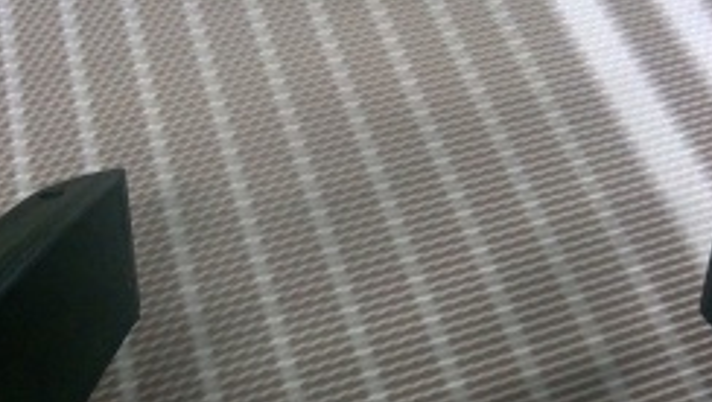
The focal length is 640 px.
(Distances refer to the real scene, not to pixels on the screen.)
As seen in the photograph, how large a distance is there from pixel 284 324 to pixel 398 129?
0.143ft

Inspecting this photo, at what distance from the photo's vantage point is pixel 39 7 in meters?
0.135

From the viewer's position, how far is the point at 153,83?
0.128m

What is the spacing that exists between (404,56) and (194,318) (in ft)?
0.219

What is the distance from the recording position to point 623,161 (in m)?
0.123

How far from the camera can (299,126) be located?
124 millimetres

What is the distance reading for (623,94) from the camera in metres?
0.129

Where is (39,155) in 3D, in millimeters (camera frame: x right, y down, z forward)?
(-60, -9, 121)

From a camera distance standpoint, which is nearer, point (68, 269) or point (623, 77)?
point (68, 269)

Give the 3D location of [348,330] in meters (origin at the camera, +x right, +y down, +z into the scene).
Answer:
(-0.001, 0.022, 0.109)

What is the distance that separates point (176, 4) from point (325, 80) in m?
0.038

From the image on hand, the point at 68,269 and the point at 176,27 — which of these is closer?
the point at 68,269

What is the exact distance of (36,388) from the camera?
70 millimetres

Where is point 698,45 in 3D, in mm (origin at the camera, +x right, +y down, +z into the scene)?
(74, -34, 134)

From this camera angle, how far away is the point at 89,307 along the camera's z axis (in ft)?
0.266

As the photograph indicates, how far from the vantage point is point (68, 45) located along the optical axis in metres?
0.131

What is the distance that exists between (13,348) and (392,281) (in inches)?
2.45

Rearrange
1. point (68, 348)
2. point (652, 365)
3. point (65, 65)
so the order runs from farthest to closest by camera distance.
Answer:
point (65, 65)
point (652, 365)
point (68, 348)

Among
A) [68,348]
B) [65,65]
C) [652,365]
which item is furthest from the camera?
[65,65]

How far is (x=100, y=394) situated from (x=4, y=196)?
0.042m

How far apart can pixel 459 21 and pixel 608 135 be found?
0.039 meters

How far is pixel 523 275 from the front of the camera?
0.113 metres

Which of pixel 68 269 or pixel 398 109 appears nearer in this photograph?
pixel 68 269
